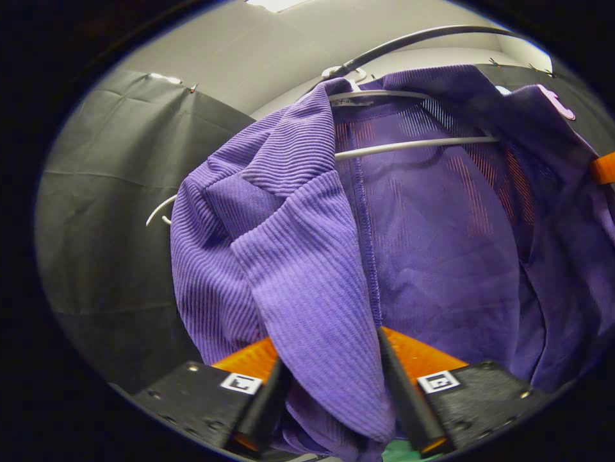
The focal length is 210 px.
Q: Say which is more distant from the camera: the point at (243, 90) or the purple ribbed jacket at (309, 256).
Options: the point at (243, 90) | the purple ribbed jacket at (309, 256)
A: the point at (243, 90)
